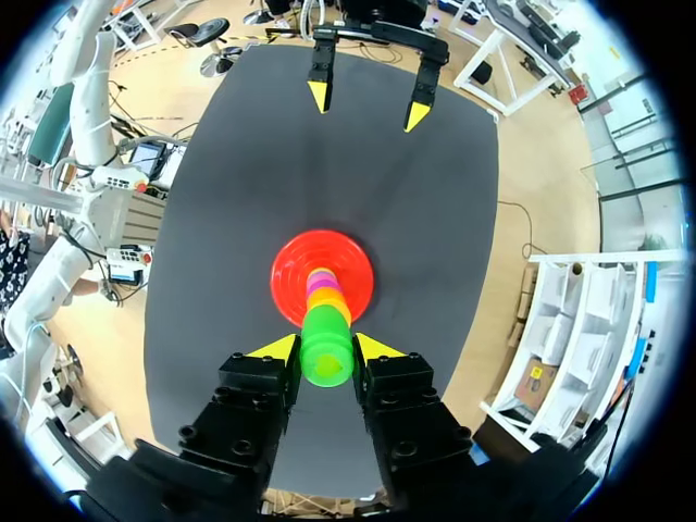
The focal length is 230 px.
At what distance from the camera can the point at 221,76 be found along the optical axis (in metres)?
1.07

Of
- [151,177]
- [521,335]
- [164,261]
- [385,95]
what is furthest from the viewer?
[521,335]

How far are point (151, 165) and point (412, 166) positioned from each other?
1.05 metres

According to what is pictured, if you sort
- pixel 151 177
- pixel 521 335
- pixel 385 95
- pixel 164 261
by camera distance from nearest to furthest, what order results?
pixel 164 261 < pixel 385 95 < pixel 151 177 < pixel 521 335

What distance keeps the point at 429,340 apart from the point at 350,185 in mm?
333

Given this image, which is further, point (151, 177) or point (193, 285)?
point (151, 177)

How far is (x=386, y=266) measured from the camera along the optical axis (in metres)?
0.40

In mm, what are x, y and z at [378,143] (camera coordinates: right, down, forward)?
(85, -214, 401)

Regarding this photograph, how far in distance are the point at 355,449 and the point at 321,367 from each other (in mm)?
529

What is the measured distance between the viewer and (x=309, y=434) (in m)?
0.39

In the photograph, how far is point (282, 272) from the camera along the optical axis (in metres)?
0.36

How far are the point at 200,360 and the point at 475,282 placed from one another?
58.9 cm

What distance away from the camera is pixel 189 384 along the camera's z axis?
1.227 ft

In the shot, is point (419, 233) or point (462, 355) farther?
point (462, 355)

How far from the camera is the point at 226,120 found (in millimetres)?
384

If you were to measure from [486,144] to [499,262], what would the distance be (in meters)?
1.08

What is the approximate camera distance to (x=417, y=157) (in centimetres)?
40.4

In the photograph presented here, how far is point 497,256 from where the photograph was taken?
118.5 centimetres

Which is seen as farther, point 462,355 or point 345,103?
point 462,355

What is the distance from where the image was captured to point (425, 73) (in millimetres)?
158

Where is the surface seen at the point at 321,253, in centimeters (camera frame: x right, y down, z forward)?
(-2.1, 0.0, 36.9)

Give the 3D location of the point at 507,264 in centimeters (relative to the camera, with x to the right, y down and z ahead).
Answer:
(112.2, 7.0, 118.8)

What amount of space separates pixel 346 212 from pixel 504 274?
1344 mm
